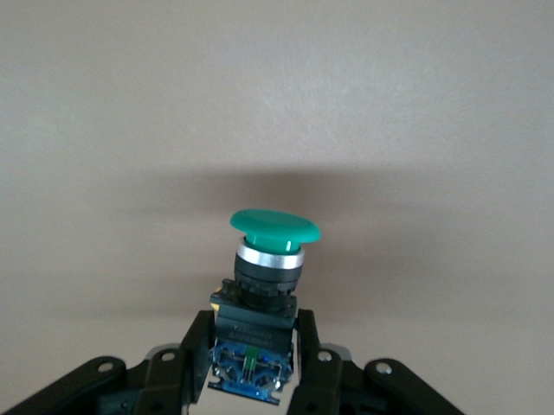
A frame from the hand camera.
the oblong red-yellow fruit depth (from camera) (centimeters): Not found.
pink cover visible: No.
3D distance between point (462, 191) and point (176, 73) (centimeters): 20.1
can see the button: Yes.
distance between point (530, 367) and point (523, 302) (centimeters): 5.0
